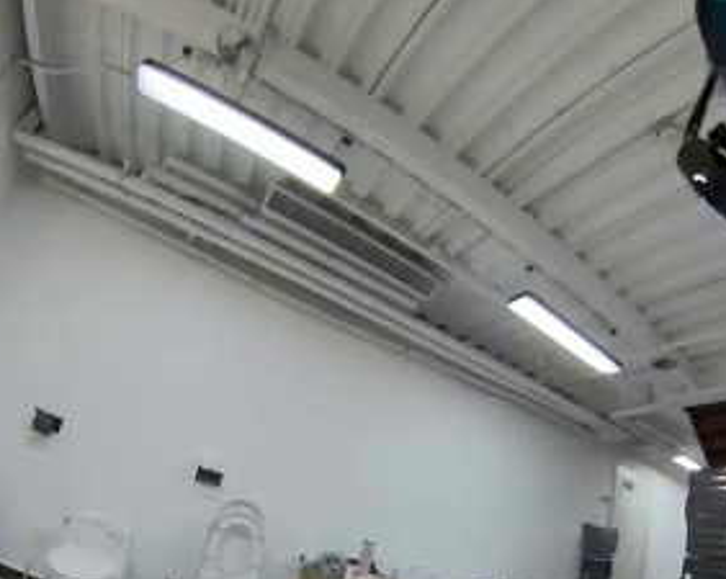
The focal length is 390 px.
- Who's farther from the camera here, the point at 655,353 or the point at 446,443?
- The point at 446,443.
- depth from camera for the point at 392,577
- 2.41m.
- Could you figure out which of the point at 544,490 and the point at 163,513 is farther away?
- The point at 544,490.
